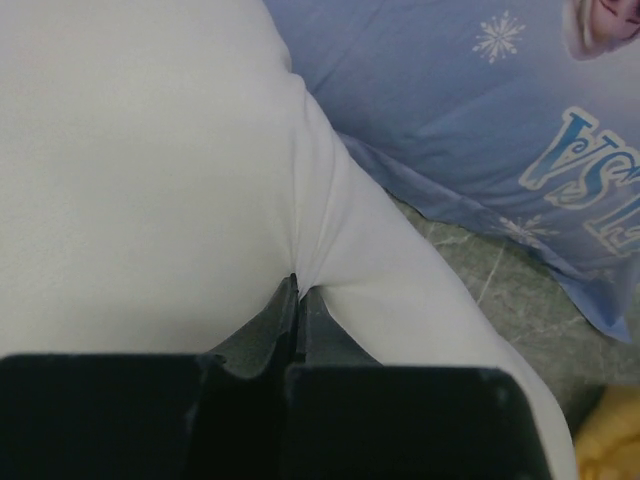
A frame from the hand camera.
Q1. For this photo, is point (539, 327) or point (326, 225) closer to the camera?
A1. Point (326, 225).

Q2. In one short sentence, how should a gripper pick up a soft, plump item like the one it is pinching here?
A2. Pinch a good fold of the fabric firmly and lift slowly so it doesn't slip out.

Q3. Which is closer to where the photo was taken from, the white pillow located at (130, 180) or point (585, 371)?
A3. The white pillow located at (130, 180).

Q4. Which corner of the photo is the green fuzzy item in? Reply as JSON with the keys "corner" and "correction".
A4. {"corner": "bottom right", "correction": "The item there is yellow, not green."}

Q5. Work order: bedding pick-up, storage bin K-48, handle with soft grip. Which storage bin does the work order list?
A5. Bin K-48

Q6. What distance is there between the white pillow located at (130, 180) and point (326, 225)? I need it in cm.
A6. 8.0 centimetres.

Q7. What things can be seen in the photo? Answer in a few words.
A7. White pillow, blue printed pillow, yellow item, grey tiled floor, dark gripper

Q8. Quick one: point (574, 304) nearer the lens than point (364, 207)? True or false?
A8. False.

